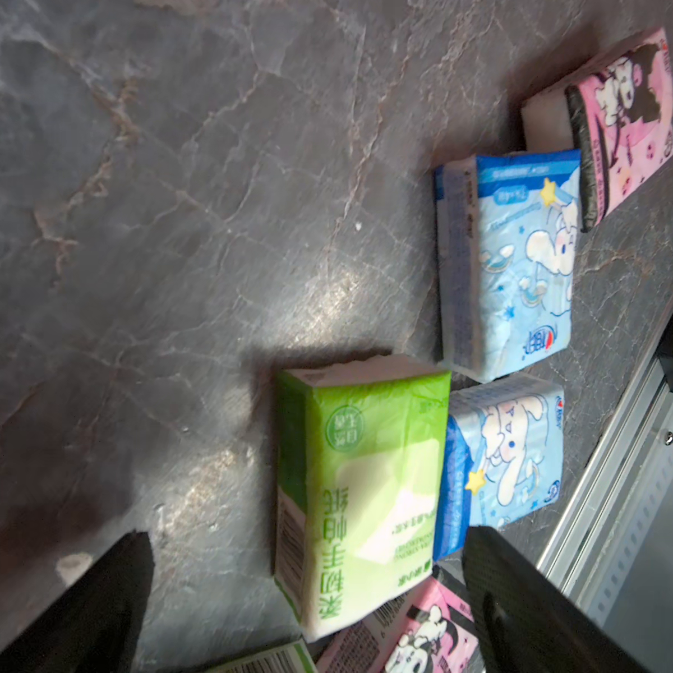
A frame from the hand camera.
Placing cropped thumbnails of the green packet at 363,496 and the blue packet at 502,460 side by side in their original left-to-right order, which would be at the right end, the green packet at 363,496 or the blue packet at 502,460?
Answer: The blue packet
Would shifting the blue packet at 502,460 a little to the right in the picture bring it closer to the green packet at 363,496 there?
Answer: No
